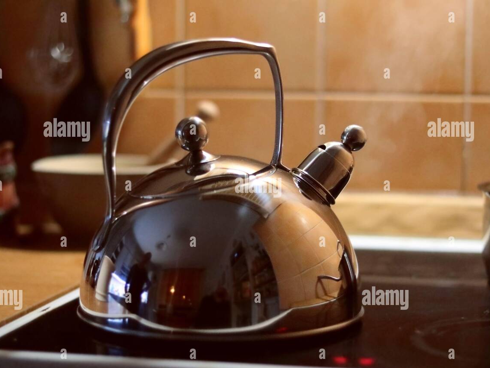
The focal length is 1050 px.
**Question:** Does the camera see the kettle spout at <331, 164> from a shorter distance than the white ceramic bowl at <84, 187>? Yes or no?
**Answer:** yes

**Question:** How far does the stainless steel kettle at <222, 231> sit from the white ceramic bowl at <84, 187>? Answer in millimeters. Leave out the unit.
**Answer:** 393

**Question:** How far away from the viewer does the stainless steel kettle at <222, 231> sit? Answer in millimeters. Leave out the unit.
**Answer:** 767

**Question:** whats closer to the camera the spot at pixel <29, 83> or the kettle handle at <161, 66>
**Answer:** kettle handle at <161, 66>

